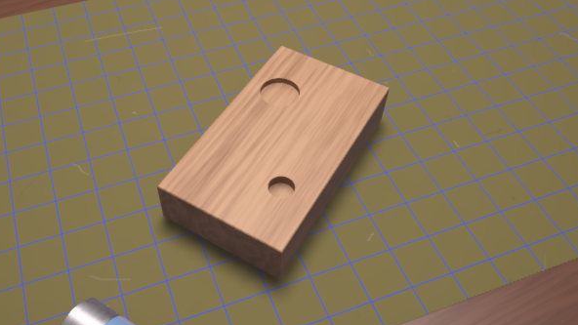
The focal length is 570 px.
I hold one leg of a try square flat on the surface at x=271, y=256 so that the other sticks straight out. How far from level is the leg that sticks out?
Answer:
0 degrees.
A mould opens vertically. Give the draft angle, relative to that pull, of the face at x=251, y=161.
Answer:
90 degrees.
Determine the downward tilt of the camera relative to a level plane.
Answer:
52 degrees.
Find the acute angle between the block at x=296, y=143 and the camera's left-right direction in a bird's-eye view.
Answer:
61 degrees.
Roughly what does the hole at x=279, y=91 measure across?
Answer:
2.2cm.
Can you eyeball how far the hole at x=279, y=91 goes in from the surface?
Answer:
0.4cm.
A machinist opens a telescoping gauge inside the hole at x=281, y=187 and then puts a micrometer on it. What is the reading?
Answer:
1.3cm.
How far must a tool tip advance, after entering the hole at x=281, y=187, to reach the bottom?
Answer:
0.6cm.
